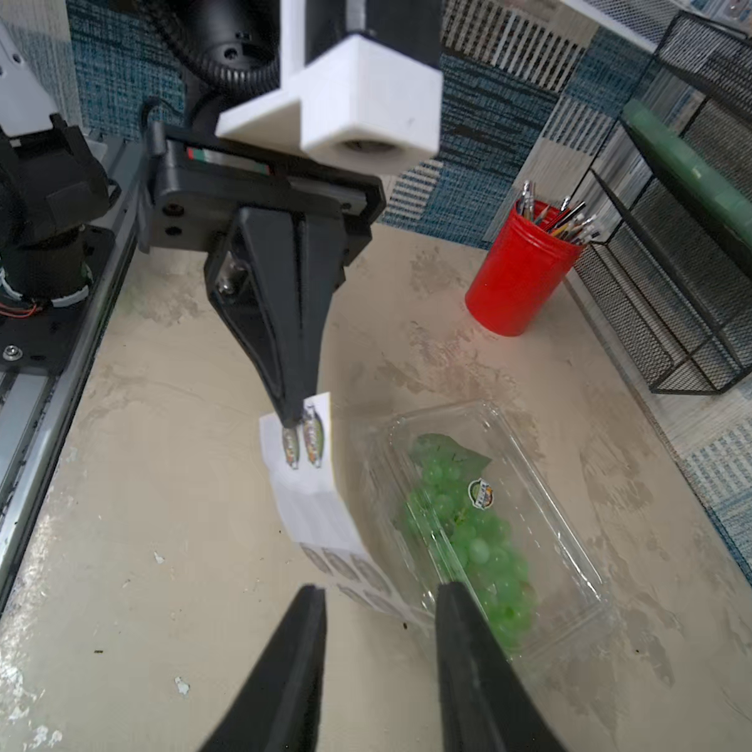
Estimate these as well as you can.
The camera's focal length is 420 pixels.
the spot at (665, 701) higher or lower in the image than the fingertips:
Lower.
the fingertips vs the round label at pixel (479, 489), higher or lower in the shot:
Lower.
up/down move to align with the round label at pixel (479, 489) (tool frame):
5.5 inches down.
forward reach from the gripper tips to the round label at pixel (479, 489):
7.9 inches.
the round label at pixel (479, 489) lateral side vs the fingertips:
Right.
